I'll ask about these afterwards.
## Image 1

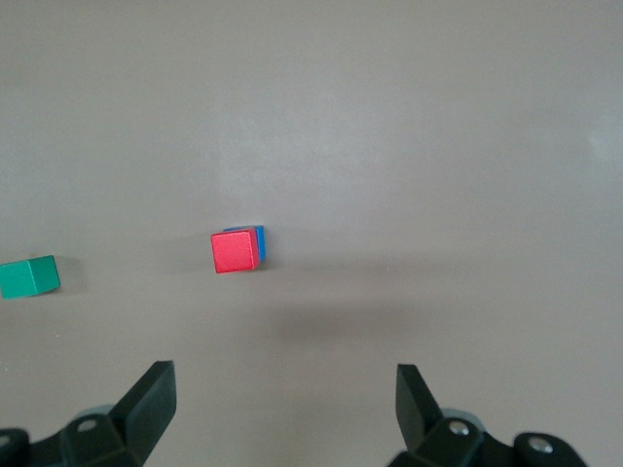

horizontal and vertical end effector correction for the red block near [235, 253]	Left: 8.2 cm, up: 0.2 cm.
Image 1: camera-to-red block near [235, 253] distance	46.5 cm.
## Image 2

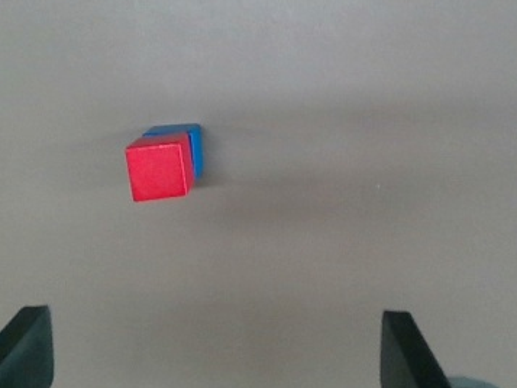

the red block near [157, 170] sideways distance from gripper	Left: 7.4 cm.
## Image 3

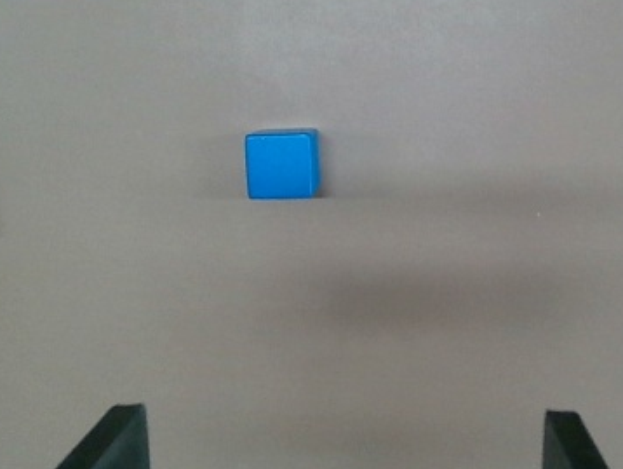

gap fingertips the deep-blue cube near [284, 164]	36.0 cm.
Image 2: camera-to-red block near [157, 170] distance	48.5 cm.
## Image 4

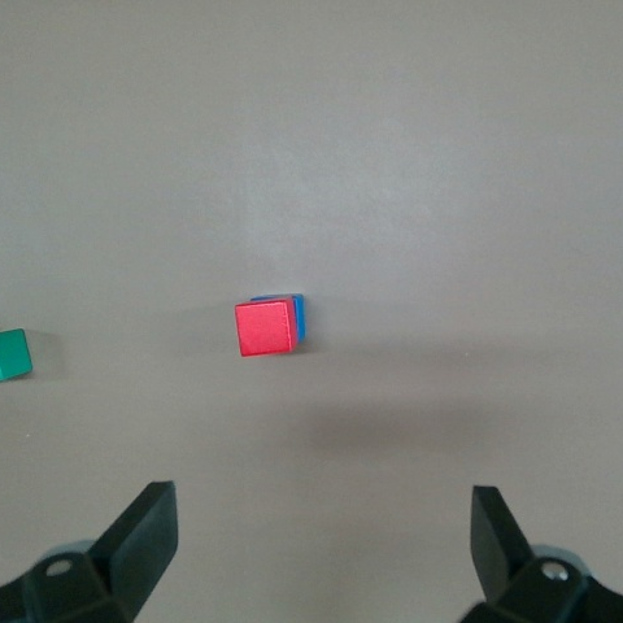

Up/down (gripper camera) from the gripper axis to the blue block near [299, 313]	Up.
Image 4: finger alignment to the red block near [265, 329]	Left: 7.6 cm, up: 1.0 cm.
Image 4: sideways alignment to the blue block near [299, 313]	Left: 5.1 cm.
